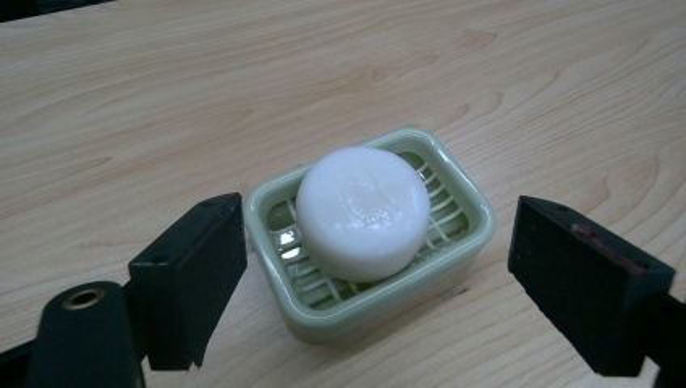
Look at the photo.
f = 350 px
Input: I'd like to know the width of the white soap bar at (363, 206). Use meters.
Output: 0.062 meters
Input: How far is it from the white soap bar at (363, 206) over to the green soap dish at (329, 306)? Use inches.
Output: 2.1 inches
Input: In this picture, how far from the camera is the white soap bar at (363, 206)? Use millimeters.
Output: 162 millimeters
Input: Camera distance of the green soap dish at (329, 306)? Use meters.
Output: 0.173 meters
